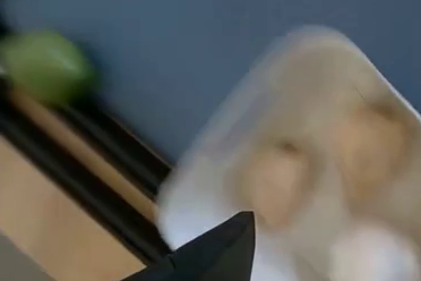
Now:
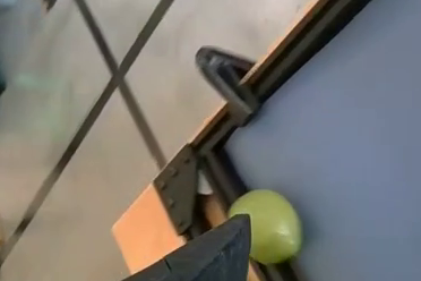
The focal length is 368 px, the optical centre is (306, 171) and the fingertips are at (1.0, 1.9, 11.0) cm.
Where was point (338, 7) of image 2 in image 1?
out of view
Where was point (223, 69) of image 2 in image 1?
out of view
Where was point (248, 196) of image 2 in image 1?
[20, 41]
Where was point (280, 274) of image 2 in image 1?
[81, 113]
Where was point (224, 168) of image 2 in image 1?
out of view
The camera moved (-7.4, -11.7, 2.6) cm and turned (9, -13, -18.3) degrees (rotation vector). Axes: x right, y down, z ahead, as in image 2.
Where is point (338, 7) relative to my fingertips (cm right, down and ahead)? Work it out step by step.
Match in image 1: out of view, so can't triangulate
Depth by eye ≈ 25.4 cm
Right of the camera = (x − centre x) × depth / focal length = (338 − 306) × 25.4 / 368 = 2.2 cm
Down from the camera = (y − centre y) × depth / focal length = (7 − 171) × 25.4 / 368 = -11.3 cm
Offset = (right, down, depth) − fingertips = (2.2, -11.3, 25.4) − (1.0, 1.9, 11.0) = (1.2, -13.2, 14.4) cm
Would closing now pinch that exact spot? no
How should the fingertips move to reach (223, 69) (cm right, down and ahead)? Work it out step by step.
Match in image 1: out of view, so can't triangulate
Depth by eye ≈ 29.2 cm
Right of the camera = (x − centre x) × depth / focal length = (223 − 306) × 29.2 / 368 = -6.6 cm
Down from the camera = (y − centre y) × depth / focal length = (69 − 171) × 29.2 / 368 = -8.1 cm
Offset = (right, down, depth) − fingertips = (-6.6, -8.1, 29.2) − (1.0, 1.9, 11.0) = (-7.6, -10.0, 18.2) cm
Would closing now pinch that exact spot? no
